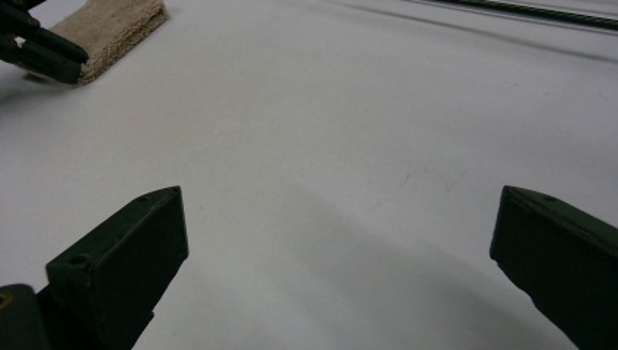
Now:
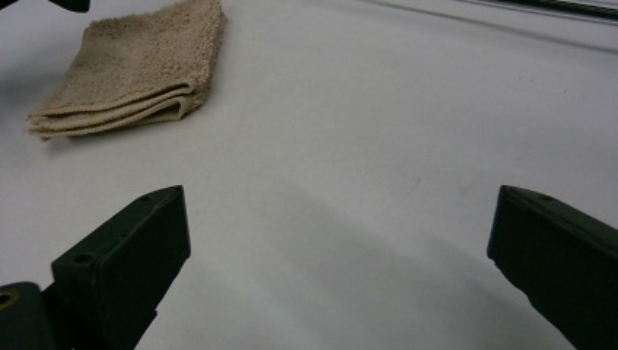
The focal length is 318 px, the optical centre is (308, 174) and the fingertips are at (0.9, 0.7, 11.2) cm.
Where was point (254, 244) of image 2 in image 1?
[254, 238]
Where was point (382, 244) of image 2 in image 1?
[374, 237]
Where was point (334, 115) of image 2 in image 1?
[331, 117]
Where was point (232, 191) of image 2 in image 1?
[233, 188]
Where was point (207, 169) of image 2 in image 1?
[208, 168]
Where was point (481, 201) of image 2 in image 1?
[465, 198]
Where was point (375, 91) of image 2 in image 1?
[369, 94]
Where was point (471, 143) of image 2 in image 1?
[458, 143]
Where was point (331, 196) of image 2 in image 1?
[327, 192]
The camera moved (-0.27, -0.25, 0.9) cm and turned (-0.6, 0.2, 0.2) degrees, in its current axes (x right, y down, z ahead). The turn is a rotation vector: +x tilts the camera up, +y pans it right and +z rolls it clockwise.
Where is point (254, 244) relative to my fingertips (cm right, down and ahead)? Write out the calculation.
In image 1: (254, 238)
Lens distortion: small
Corrected for the turn = (254, 238) rotated by (0.6, -0.2, -0.2) degrees = (253, 235)
Shift in y = 235 - 244 = -9 px, too small to triangulate
Estimated depth: about 14.2 cm
Right of the camera = (x - centre x) * depth / focal length = (254 - 308) * 14.2 / 318 = -2.4 cm
Down from the camera = (y - centre y) * depth / focal length = (244 - 174) * 14.2 / 318 = 3.1 cm
Offset = (right, down, depth) - fingertips = (-2.4, 3.1, 14.2) - (0.9, 0.7, 11.2) = (-3.3, 2.4, 3.0) cm
If I closed now, would that point be between the fingertips? no
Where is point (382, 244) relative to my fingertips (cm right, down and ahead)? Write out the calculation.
In image 1: (374, 237)
Lens distortion: small
Corrected for the turn = (374, 237) rotated by (0.6, -0.2, -0.2) degrees = (373, 233)
Shift in y = 233 - 244 = -11 px
Pixels from centre = 233 - 174 = 59 px
Depth = (focal length * move down - pixels from centre * move ahead) / shift = (318 * (-0.25) - 59 * 0.9) / (-11) = (-79.5 - 53.1) / (-11) = -132.6 / (-11) = 12.1 cm
Right of the camera = (x - centre x) * depth / focal length = (382 - 308) * 12.1 / 318 = 2.8 cm
Down from the camera = (y - centre y) * depth / focal length = (244 - 174) * 12.1 / 318 = 2.7 cm
Offset = (right, down, depth) - fingertips = (2.8, 2.7, 12.1) - (0.9, 0.7, 11.2) = (1.9, 2.0, 0.9) cm
If I closed now, would that point be between the fingertips? no
